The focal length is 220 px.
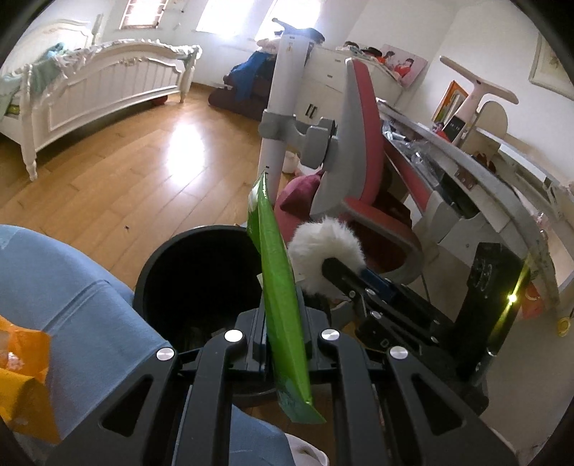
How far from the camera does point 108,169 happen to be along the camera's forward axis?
91.8 centimetres

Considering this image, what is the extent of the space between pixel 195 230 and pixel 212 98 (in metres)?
2.51

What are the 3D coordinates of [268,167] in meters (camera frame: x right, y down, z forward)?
(-0.040, -0.213, 0.627)

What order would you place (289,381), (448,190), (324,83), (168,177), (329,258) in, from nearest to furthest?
(289,381)
(329,258)
(448,190)
(168,177)
(324,83)

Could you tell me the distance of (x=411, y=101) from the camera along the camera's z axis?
1.56 m

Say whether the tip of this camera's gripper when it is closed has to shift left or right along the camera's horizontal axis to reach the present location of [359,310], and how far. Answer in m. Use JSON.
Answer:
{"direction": "right", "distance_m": 0.054}

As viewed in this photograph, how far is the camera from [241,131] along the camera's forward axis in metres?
1.88

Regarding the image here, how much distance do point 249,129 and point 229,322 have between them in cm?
200.1

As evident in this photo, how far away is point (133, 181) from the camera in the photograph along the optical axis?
0.94 metres

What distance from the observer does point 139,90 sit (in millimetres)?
1241

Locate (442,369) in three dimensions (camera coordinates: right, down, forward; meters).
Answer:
(0.095, 0.077, 0.087)

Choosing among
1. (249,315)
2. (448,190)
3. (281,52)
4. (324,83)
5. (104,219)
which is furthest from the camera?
(324,83)

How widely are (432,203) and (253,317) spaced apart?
28.3 cm

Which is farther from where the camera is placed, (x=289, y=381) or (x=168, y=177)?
(x=168, y=177)

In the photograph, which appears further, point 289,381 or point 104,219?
point 104,219

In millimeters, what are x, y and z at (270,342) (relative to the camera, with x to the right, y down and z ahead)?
(-4, 42, 83)

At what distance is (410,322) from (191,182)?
1.20m

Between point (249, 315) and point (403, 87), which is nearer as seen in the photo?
point (249, 315)

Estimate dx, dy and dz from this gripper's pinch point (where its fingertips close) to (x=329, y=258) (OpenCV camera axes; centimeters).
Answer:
(4.2, -1.8, 5.9)

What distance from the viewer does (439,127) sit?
2.386 ft

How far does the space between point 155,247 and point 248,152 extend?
1.12 metres

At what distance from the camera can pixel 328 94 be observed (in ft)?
5.76

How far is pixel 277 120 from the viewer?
0.51m

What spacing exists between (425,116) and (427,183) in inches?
67.73

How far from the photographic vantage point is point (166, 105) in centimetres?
178.1

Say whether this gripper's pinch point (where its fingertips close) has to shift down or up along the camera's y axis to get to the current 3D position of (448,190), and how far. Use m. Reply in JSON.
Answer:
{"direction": "up", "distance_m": 0.114}

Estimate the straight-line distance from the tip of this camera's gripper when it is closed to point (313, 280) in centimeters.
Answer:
7.3
